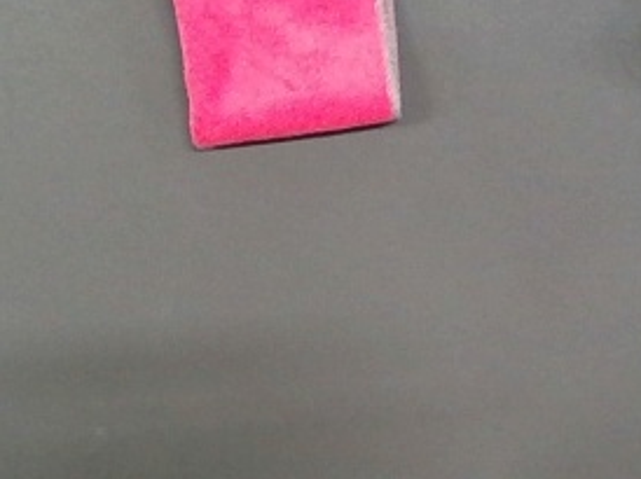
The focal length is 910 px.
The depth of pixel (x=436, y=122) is 533 millimetres.
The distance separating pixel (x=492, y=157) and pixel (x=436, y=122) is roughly 39 millimetres.
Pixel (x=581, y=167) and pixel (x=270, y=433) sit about 253 millimetres from each other.
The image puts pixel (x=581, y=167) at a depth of 531 millimetres.
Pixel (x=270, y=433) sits 573 millimetres from the camera.
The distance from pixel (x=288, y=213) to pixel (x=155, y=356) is 124 millimetres.
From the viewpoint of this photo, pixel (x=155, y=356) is 570 millimetres away.
